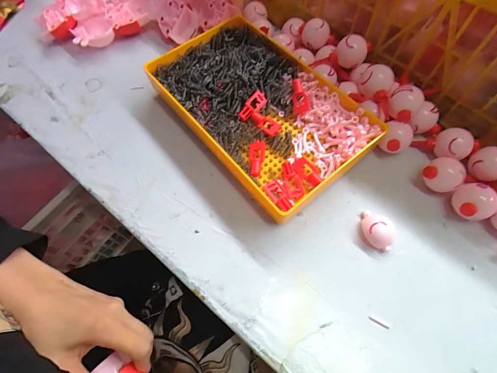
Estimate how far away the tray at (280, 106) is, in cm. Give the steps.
Edge pixels: (201, 33), (336, 179)
Real size ≈ 23.0 cm
Size in the image = sqrt((336 - 201)^2 + (179 - 33)^2) = 199 px
Focal length ≈ 280 px
Distance = focal length * real size / size in the image = 280 * 23.0 / 199 = 32.4 cm
